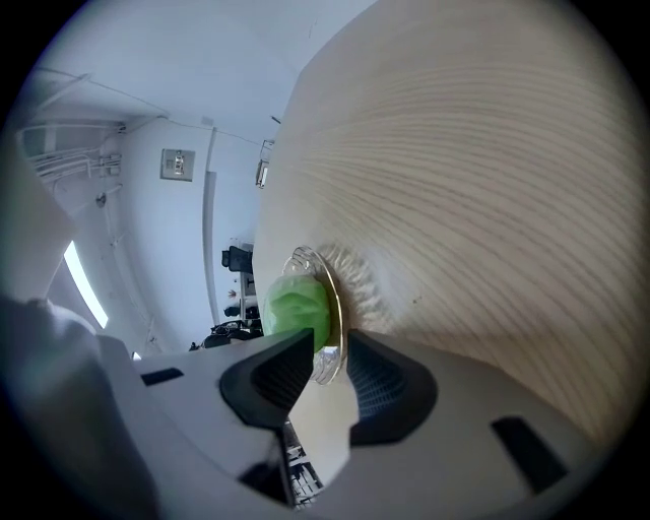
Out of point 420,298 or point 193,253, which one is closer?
point 420,298

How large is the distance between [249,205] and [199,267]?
5.116 ft

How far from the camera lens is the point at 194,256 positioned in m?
2.280

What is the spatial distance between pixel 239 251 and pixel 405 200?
290.3cm

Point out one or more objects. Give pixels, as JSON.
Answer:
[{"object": "vegetable", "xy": [297, 303]}]

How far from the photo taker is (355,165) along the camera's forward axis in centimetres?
12.8

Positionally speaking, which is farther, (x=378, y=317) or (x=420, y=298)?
(x=378, y=317)

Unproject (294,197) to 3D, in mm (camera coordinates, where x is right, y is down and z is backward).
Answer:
(-62, -112, -264)

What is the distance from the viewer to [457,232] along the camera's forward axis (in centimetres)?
6.4

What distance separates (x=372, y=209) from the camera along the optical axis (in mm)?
113

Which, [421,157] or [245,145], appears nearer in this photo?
[421,157]

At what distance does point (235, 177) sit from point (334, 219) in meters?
2.646

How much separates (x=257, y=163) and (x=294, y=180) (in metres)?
2.454

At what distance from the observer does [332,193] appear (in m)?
0.158

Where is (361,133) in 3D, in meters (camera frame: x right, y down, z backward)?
(0.031, -0.121, -0.121)

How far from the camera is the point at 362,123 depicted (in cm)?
12.0

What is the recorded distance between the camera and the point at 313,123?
0.723 ft

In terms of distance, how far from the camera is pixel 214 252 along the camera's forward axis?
96.82 inches
